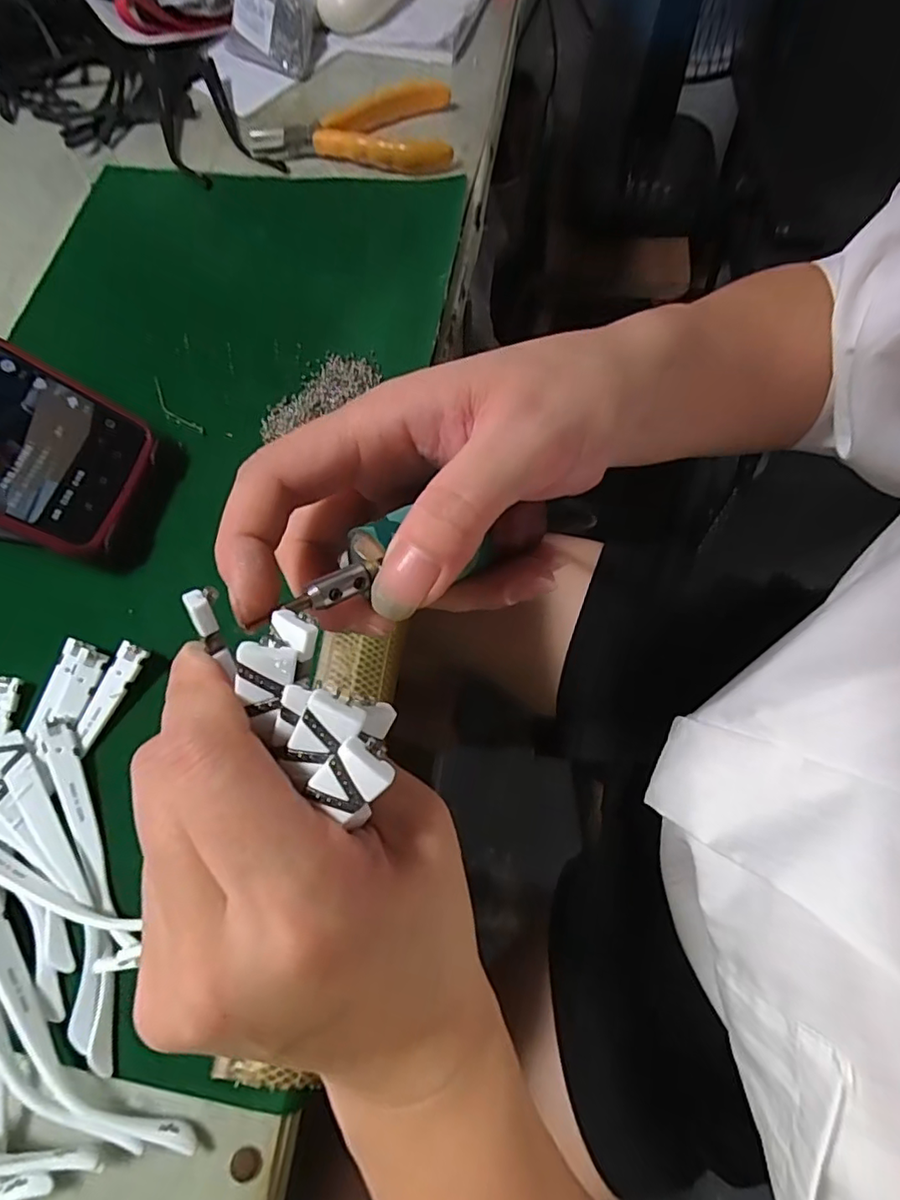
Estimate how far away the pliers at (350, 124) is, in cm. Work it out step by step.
Edges: (252, 156), (450, 144)
Real span across the view: about 14.1 cm
Span in pixels = sqrt((450 - 252)^2 + (156 - 144)^2) = 198 px
Focal length: about 580 px
Distance from the camera = focal length * real span / span in pixels = 580 * 14.1 / 198 = 41.3 cm
